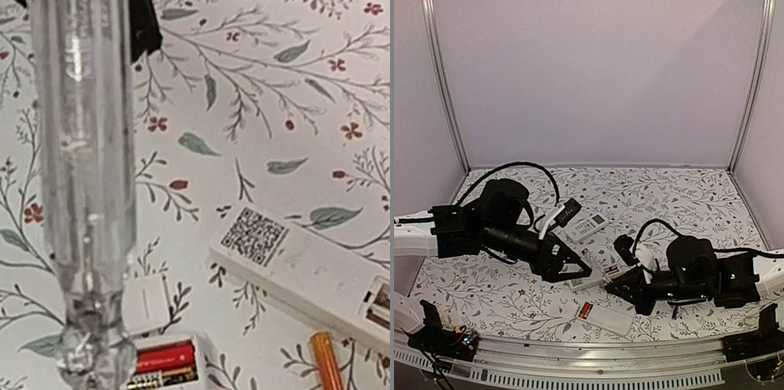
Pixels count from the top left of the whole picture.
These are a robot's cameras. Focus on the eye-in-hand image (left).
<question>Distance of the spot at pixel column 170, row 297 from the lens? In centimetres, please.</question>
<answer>That's 27.3 centimetres.</answer>
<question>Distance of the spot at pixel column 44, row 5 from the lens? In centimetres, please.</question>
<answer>That's 6.4 centimetres.</answer>
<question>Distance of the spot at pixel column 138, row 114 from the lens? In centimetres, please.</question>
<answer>That's 35.0 centimetres.</answer>
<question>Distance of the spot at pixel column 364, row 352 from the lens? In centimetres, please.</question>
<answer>That's 24.2 centimetres.</answer>
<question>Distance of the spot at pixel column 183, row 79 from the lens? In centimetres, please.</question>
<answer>That's 36.4 centimetres.</answer>
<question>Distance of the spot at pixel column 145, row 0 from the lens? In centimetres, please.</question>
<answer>That's 11.2 centimetres.</answer>
